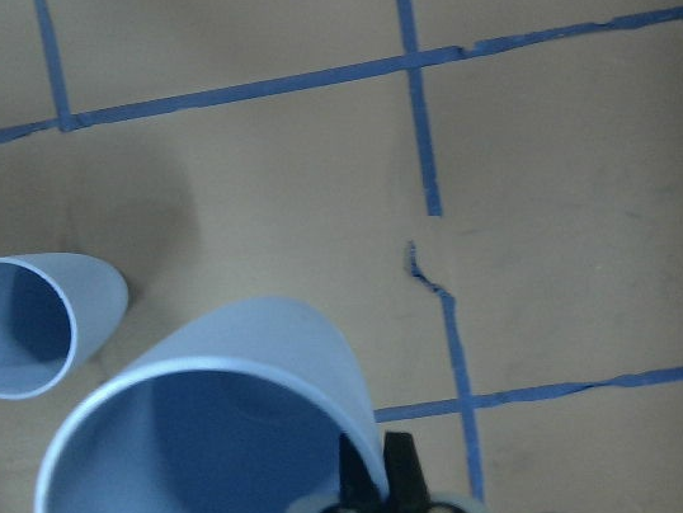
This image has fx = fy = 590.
(1) I'm trying to figure out how much farther back the spot at pixel (201, 230) is than the spot at pixel (5, 393). Any idea?
Solution: About 0.084 meters
(2) Check whether the distance from the camera to the spot at pixel (585, 206) is below 0.5 meters. Answer yes or no.
Solution: Yes
(3) What distance is the spot at pixel (43, 126) from the camera at?
Solution: About 0.401 meters
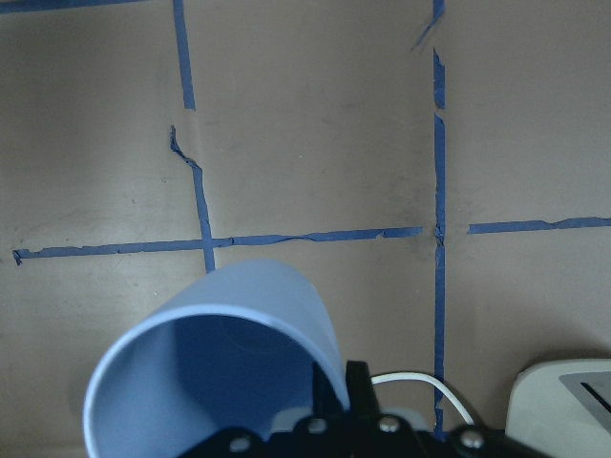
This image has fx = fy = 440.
(4) I'm trying to figure out how much farther back the spot at pixel (100, 424) is than the spot at pixel (295, 442). Any idea?
Solution: About 0.031 meters
(5) Check whether the distance from the camera to the spot at pixel (120, 225) is below 0.2 meters. Answer yes or no.
Solution: No
(6) What distance is the spot at pixel (478, 385) from the camera at?
Solution: About 0.477 meters
